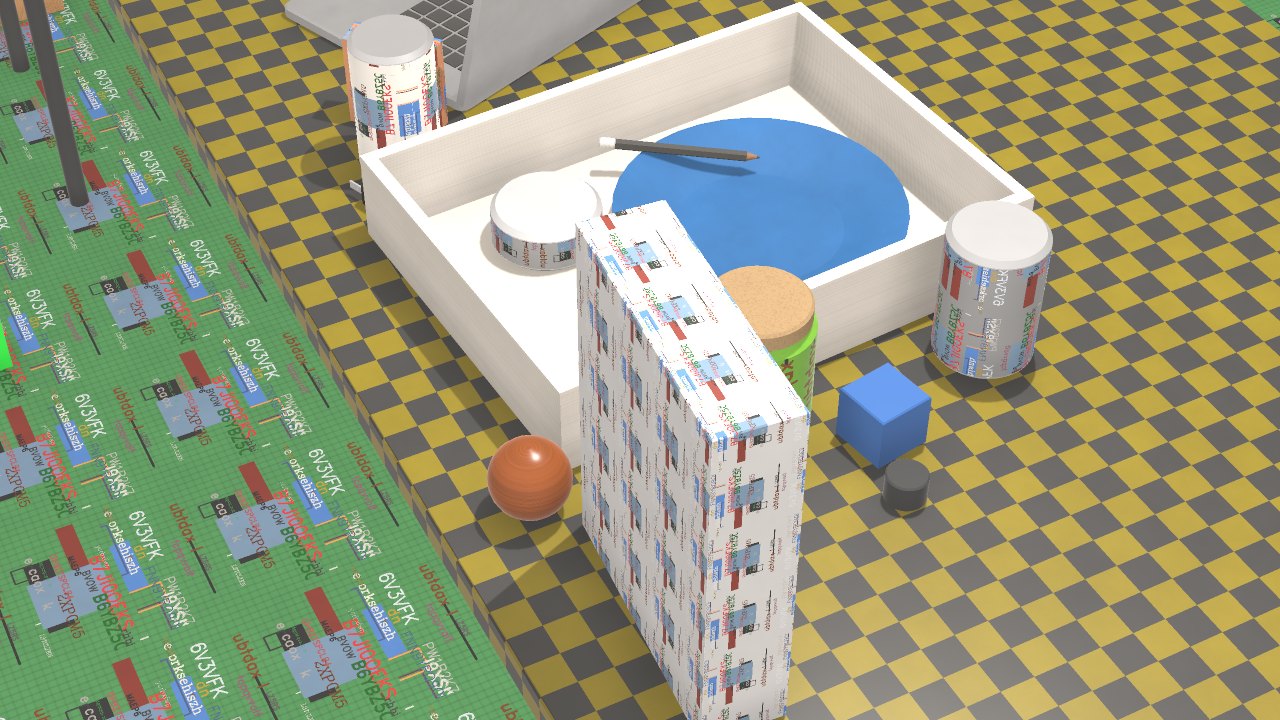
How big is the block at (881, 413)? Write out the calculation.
Physical span ≈ 6.6 cm
Edges: (848, 384), (918, 445)
Apparent span = √((918 - 848)² + (445 - 384)²) = 93 px
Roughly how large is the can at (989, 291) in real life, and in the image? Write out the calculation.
Physical span ≈ 12.7 cm
Edges: (975, 377), (1004, 201)
Apparent span = √((1004 - 975)² + (377 - 201)²) = 178 px
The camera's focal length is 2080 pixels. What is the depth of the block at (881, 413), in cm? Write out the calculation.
Distance = focal length × physical span / apparent span = 2080 × 6.6 / 93 = 147.6 cm
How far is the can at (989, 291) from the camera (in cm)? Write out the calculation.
Distance = focal length × physical span / apparent span = 2080 × 12.7 / 178 = 148.4 cm
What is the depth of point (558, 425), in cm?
138.9
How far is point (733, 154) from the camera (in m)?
1.63
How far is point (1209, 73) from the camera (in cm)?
176.3
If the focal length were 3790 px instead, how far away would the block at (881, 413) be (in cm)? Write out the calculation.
Distance = focal length × physical span / apparent span = 3790 × 6.6 / 93 = 269.0 cm
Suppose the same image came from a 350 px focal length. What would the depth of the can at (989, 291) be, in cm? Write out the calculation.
Distance = focal length × physical span / apparent span = 350 × 12.7 / 178 = 25.0 cm
